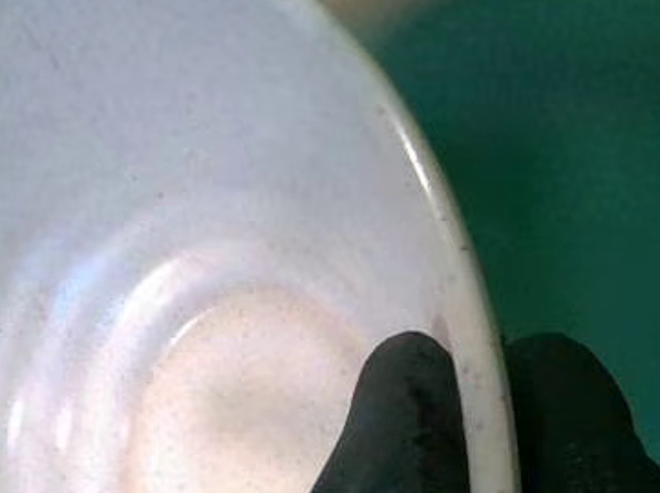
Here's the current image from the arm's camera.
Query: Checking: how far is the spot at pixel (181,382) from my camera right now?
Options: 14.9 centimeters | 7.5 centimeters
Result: 14.9 centimeters
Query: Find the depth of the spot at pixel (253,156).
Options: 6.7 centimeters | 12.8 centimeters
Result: 12.8 centimeters
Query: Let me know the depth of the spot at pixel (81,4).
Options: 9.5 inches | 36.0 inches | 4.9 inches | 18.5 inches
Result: 4.9 inches
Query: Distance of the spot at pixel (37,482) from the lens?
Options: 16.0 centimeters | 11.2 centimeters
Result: 16.0 centimeters
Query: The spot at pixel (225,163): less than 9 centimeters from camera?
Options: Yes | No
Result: No
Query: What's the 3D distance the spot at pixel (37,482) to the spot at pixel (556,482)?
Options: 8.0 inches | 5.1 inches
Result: 5.1 inches
